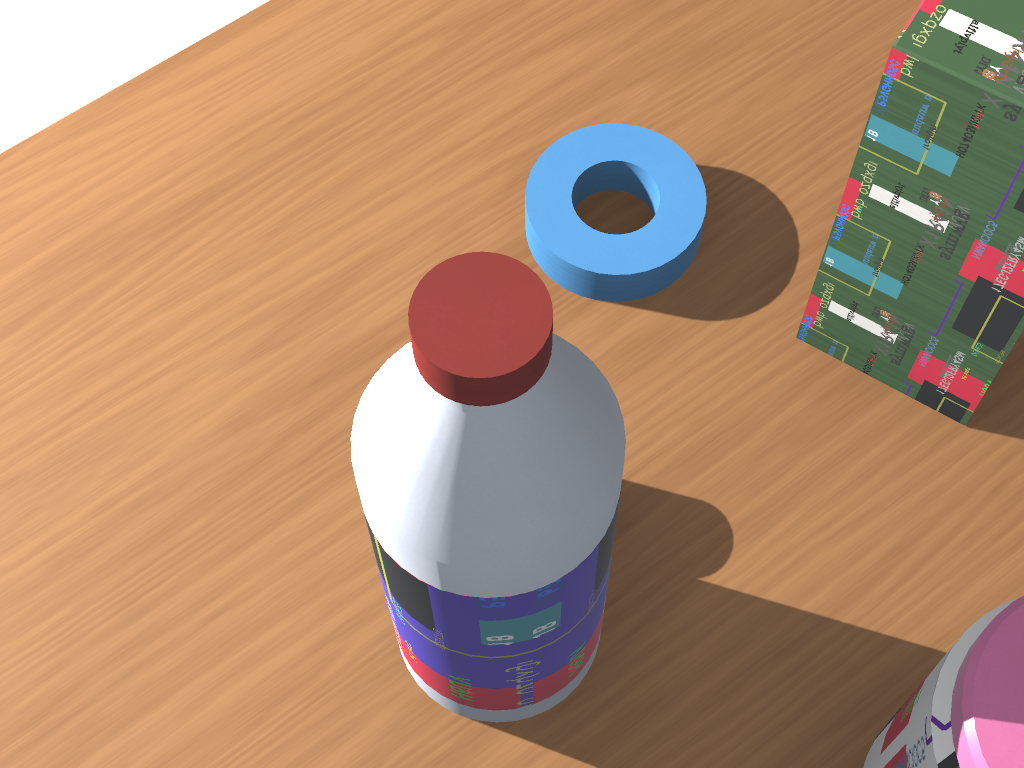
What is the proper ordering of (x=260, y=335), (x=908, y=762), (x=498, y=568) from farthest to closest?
(x=260, y=335), (x=908, y=762), (x=498, y=568)

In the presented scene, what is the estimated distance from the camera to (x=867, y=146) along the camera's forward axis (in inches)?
17.09

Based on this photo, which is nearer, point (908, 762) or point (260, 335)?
point (908, 762)

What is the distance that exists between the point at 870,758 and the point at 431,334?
0.229 m

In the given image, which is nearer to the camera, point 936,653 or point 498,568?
point 498,568

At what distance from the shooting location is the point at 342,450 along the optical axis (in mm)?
522

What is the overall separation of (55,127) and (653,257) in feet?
0.786

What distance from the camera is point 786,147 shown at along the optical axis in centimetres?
57.8

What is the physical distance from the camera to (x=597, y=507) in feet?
1.168

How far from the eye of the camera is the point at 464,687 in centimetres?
44.8

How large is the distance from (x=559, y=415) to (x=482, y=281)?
40 mm

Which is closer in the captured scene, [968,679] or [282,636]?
[968,679]

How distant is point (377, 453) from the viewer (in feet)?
1.154

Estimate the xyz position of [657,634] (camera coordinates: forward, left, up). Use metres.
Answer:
(0.492, -0.047, -0.082)

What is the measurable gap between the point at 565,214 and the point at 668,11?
119 millimetres

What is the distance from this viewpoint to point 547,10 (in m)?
0.609

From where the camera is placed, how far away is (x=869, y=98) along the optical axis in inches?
23.14

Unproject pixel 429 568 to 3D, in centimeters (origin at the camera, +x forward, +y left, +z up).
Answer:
(36.0, 2.0, -4.4)

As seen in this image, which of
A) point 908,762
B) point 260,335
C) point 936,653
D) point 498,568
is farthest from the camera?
point 260,335

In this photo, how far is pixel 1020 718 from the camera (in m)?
0.358

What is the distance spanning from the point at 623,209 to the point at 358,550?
0.164 m

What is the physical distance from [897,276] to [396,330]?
0.582 feet

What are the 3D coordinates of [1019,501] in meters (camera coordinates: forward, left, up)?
(0.511, -0.172, -0.040)
